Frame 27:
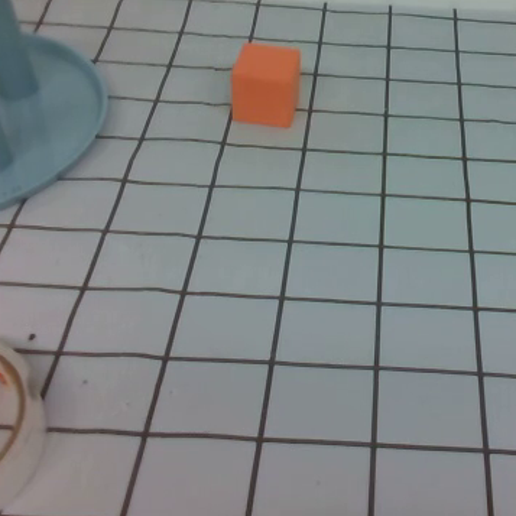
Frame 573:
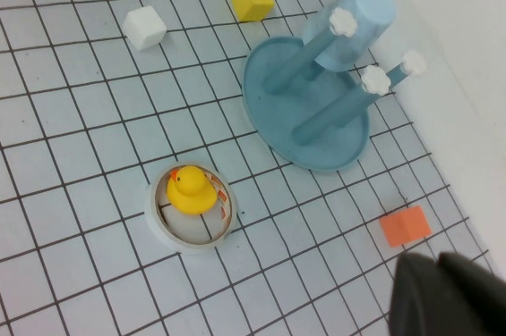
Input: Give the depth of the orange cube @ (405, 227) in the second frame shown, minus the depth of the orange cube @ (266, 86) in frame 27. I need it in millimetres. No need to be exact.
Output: 99 mm.
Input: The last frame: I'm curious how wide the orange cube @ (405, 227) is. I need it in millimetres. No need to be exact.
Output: 52 mm.
